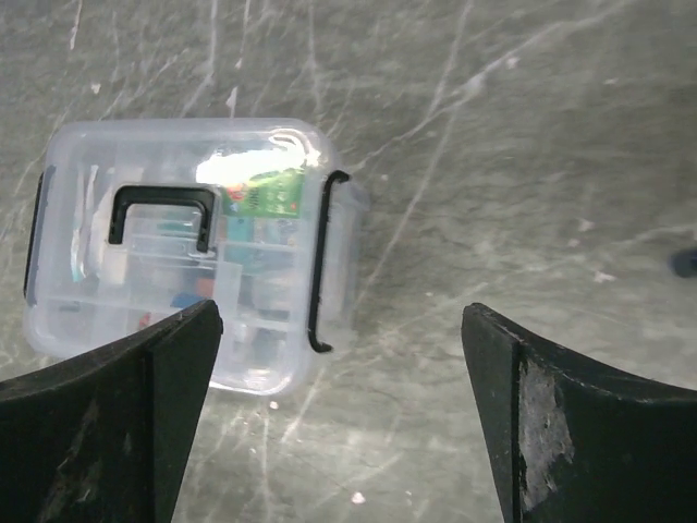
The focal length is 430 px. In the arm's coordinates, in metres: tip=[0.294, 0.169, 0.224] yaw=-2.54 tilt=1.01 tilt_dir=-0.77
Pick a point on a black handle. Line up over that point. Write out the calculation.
Black handle: at (132, 195)
Spot straight below the gripper: (429, 303)
Gap right in the image ≈ -0.178 m
Gap up in the image ≈ 0.070 m
Image right, in the arm's axes = (cos(yaw), sin(yaw)) = (cos(-2.54), sin(-2.54)) = (-0.824, -0.566)
Image up, in the arm's axes = (-sin(yaw), cos(yaw)) = (0.566, -0.824)
Move = gap right * image right + gap up * image up = -0.178 * (-0.824, -0.566) + 0.070 * (0.566, -0.824) = (0.186, 0.043) m
Target = tip + move = (0.294, 0.169) + (0.186, 0.043) = (0.480, 0.212) m
Distance to move = sqrt(0.186^2 + 0.043^2) = 0.191 m
Lined up already (within 0.02 m)? 0.191 >= 0.02, so no
